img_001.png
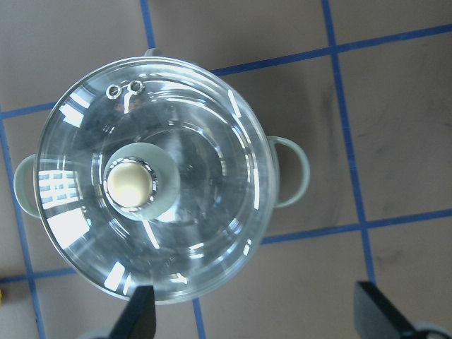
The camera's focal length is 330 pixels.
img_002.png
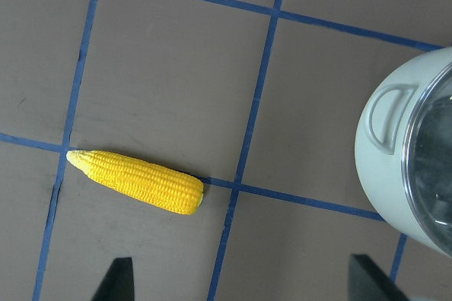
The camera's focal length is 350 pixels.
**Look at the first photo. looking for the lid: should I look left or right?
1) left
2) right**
1)

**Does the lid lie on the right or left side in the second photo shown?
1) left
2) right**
2)

